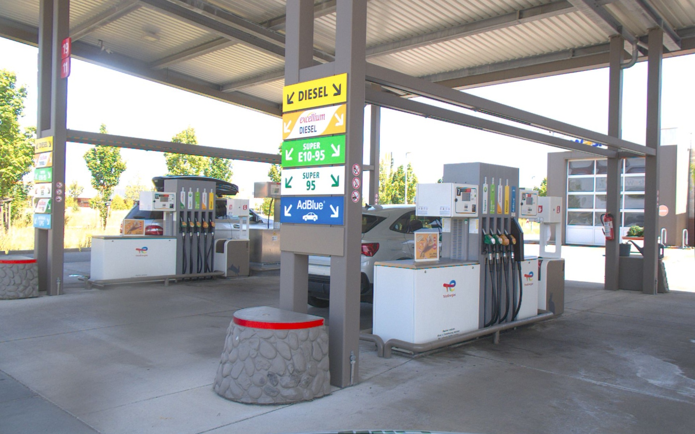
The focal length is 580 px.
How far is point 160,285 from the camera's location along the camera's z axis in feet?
37.2

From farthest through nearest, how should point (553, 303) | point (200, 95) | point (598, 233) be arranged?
point (598, 233) > point (200, 95) > point (553, 303)

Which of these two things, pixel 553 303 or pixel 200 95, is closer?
pixel 553 303

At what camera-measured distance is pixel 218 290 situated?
1076 cm

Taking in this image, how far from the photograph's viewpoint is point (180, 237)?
38.3 feet

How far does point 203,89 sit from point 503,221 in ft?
44.0

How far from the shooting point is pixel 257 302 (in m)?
9.57

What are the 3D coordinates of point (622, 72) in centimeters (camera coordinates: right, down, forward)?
(518, -259, 1124)

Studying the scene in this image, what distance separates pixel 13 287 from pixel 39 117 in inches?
115

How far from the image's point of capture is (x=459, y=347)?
6.39m

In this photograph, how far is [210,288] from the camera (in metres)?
10.9

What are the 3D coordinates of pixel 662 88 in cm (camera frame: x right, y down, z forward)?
(569, -219, 1075)

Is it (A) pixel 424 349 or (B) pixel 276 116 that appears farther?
(B) pixel 276 116

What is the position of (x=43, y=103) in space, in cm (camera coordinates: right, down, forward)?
(-546, -185, 1033)

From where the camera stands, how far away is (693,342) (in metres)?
6.77

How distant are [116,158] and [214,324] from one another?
1026 inches

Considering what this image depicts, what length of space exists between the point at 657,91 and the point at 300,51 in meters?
8.12

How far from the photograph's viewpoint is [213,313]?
8451 millimetres

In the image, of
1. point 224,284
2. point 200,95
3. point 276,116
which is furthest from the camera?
point 276,116

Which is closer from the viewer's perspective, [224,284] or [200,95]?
[224,284]

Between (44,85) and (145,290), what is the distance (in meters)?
3.91

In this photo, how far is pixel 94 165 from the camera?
30.6 metres

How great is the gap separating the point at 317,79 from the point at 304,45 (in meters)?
0.50
